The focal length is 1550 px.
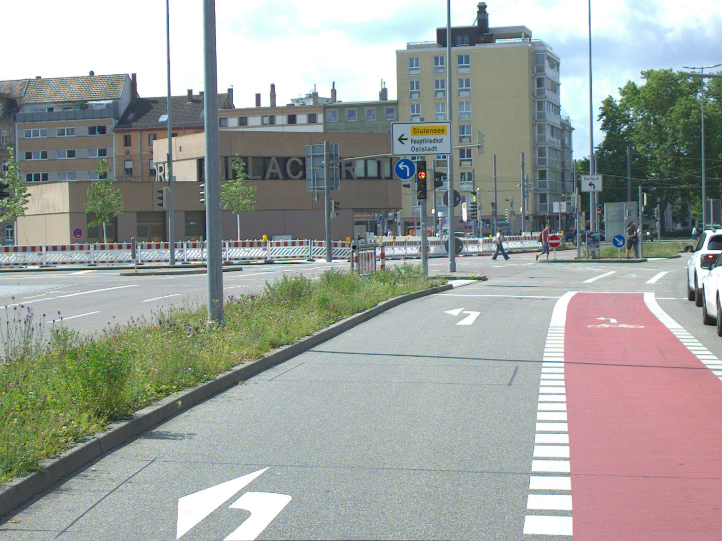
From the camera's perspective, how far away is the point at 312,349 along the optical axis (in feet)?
63.7

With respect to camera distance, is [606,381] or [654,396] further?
[606,381]

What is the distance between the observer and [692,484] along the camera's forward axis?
9615 mm

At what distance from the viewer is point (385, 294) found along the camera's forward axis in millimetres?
29696

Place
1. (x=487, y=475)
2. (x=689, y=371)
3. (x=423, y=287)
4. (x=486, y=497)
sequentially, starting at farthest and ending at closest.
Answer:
(x=423, y=287) → (x=689, y=371) → (x=487, y=475) → (x=486, y=497)

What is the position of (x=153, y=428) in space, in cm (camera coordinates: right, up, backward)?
(-158, -119, -1171)

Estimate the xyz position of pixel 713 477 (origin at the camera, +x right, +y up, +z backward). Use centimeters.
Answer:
(226, -132, -996)

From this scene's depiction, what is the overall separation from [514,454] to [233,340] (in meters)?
7.22

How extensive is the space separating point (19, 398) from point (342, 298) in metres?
14.6

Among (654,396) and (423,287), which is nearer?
(654,396)

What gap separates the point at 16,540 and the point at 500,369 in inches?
399

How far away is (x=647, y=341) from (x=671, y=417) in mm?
8664

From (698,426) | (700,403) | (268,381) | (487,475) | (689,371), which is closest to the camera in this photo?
(487,475)

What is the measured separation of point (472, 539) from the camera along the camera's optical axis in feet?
25.7

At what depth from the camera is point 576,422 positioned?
12732mm

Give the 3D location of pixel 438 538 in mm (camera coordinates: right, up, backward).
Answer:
(394, -1356, -7875)

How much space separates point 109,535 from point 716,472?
4319 millimetres

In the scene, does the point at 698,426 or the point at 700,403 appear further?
the point at 700,403

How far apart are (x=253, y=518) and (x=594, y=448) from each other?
358 cm

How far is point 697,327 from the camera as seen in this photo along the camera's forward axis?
2449 centimetres

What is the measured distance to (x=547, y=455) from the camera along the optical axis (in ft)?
35.5

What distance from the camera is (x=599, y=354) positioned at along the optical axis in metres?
19.2

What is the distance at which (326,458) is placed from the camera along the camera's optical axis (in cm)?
1052
